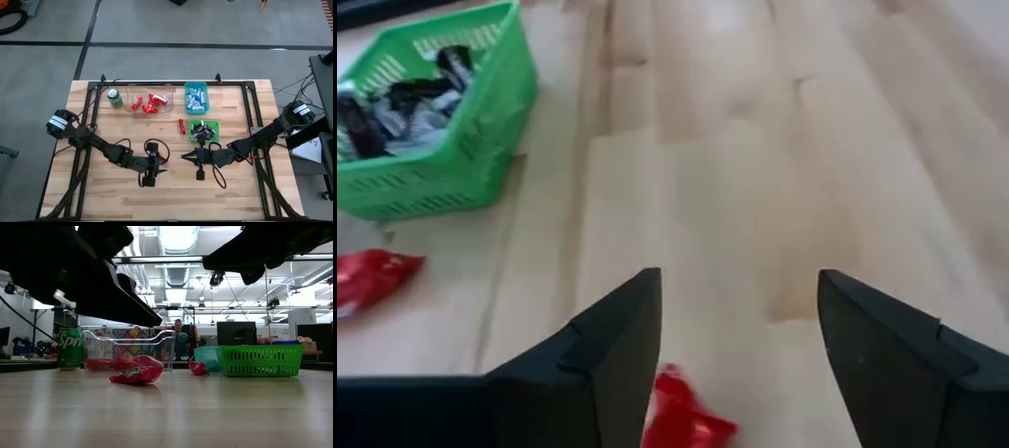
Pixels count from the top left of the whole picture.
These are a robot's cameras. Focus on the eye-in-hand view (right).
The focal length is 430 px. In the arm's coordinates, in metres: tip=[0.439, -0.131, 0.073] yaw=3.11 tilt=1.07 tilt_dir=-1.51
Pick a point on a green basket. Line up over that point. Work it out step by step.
Green basket: pixel (418, 180)
Where the gripper would land: (761, 388)
Offset right in the image ≈ -0.167 m
Offset up in the image ≈ 0.102 m
Image right, in the arm's axes = (cos(yaw), sin(yaw)) = (cos(3.11), sin(3.11)) = (-1.000, 0.032)
Image up, in the arm's axes = (-sin(yaw), cos(yaw)) = (-0.032, -1.000)
Move = offset right × image right + offset up × image up = -0.167 × (-1.000, 0.032) + 0.102 × (-0.032, -1.000) = (0.164, -0.107) m
New position = tip + move = (0.439, -0.131) + (0.164, -0.107) = (0.603, -0.238) m
Length of the move = √(0.164² + (-0.107)²) = 0.196 m
Lined up before the move (within 0.02 m)? 0.196 ≥ 0.02, so no
